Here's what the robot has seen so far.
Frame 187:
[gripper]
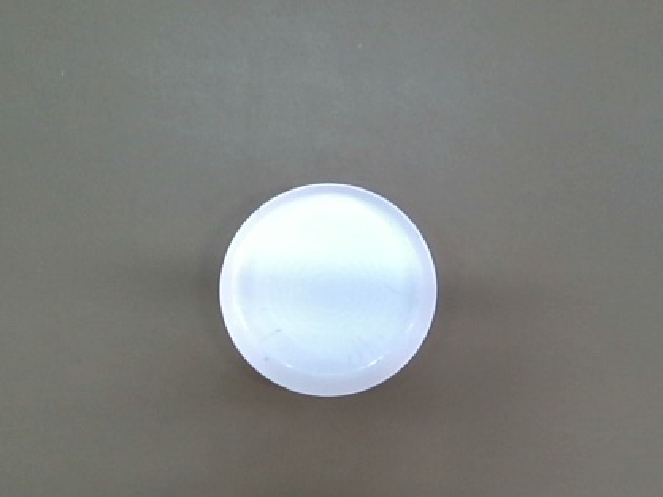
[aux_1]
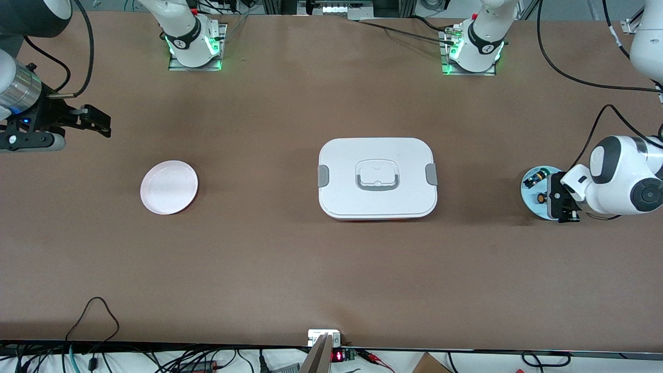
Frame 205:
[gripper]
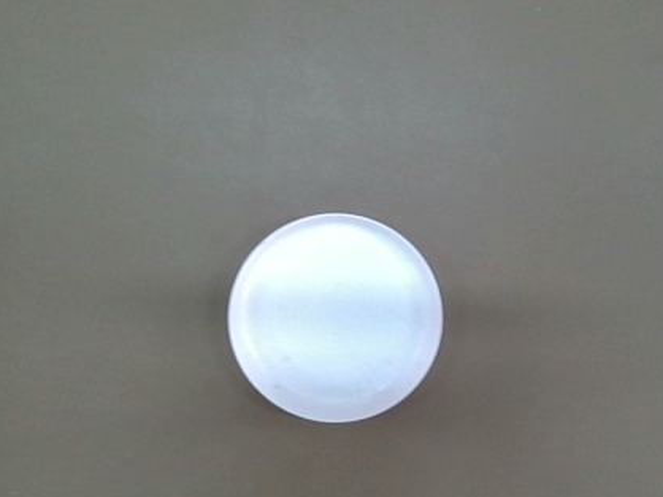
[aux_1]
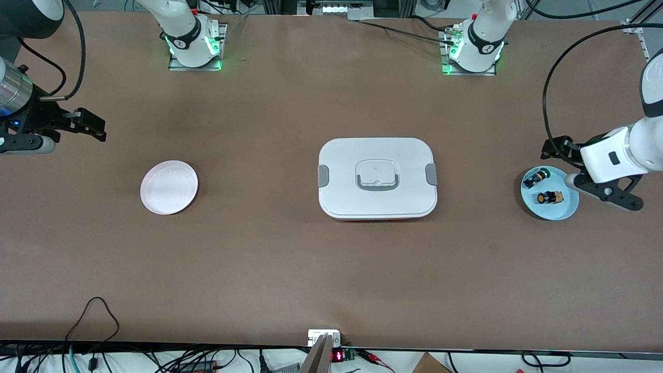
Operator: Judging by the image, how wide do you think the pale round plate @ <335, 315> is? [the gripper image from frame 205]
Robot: ~0.187 m.
